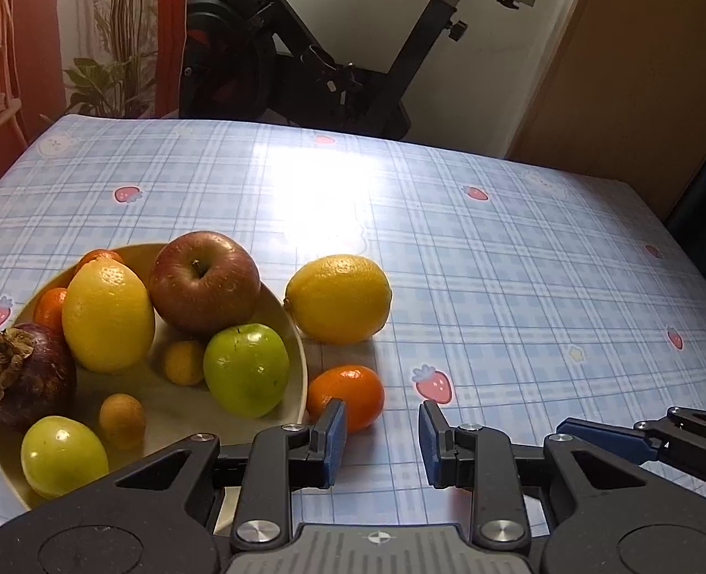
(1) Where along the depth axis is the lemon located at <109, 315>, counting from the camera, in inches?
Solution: In this image, the depth of the lemon located at <109, 315> is roughly 7.4in.
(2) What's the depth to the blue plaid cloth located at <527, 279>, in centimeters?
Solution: Seen from the camera, the blue plaid cloth located at <527, 279> lies at a depth of 35.2cm.
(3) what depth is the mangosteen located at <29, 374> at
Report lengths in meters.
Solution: Measured from the camera, the mangosteen located at <29, 374> is 0.156m away.
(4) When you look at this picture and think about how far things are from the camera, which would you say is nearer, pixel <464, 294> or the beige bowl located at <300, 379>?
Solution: Of pixel <464, 294> and the beige bowl located at <300, 379>, nearest the camera position is the beige bowl located at <300, 379>.
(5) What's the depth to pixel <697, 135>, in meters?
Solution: The camera sees pixel <697, 135> at a depth of 0.481m.
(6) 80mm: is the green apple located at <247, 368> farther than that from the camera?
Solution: Yes.
